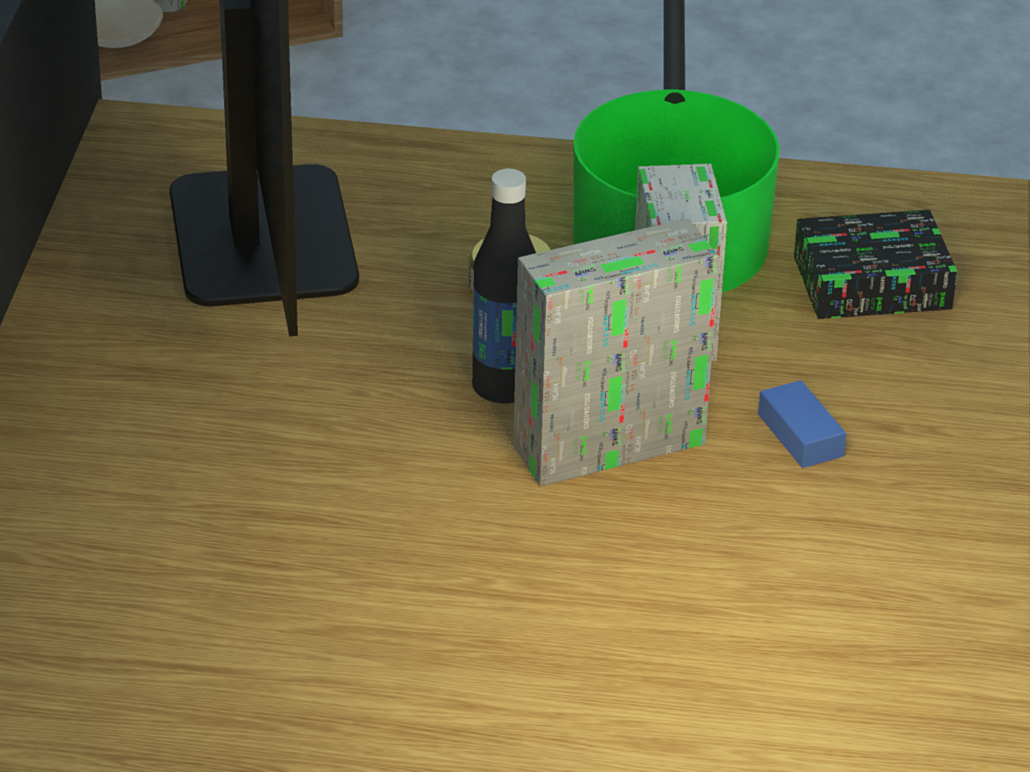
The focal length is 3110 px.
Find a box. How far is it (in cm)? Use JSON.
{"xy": [614, 350], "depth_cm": 272.0}
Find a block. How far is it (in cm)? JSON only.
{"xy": [802, 424], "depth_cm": 281.3}
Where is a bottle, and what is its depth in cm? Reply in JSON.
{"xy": [499, 289], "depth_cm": 279.7}
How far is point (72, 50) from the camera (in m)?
3.137
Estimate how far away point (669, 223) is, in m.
2.741
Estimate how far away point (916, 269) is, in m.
2.977
